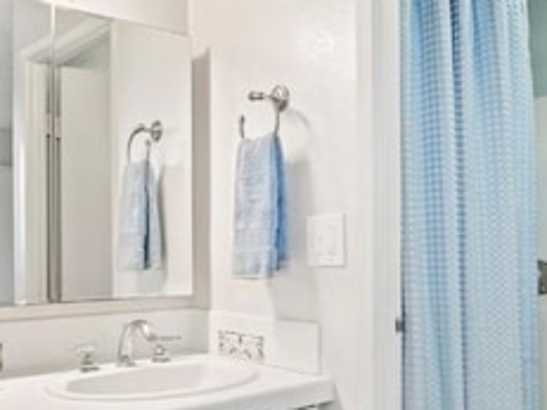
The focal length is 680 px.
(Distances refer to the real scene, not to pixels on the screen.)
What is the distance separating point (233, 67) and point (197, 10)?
0.89ft

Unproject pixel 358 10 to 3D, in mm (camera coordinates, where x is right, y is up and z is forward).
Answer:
(200, 455, 1646)

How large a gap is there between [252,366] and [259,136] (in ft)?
2.09

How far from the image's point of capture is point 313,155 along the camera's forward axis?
1757 mm

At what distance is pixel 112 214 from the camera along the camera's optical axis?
1.98m

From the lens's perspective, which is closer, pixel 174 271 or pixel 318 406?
pixel 318 406

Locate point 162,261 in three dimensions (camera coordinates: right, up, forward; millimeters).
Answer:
(-338, -175, 2043)

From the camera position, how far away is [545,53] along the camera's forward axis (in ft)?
9.73

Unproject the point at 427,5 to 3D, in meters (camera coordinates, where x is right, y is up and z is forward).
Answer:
(0.40, 0.52, 1.83)

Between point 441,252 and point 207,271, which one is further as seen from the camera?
point 207,271

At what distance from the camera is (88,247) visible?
6.30 feet

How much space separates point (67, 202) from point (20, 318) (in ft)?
1.12

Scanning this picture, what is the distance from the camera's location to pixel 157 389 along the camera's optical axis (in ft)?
5.96

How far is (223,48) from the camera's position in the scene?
206cm

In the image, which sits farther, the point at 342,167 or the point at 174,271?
the point at 174,271

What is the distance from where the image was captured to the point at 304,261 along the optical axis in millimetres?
1763

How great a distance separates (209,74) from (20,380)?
3.42 ft

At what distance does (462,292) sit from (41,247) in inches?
44.6

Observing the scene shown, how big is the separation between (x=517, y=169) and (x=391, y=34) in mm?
592

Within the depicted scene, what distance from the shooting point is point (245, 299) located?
194 cm

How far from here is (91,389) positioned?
1.71 metres
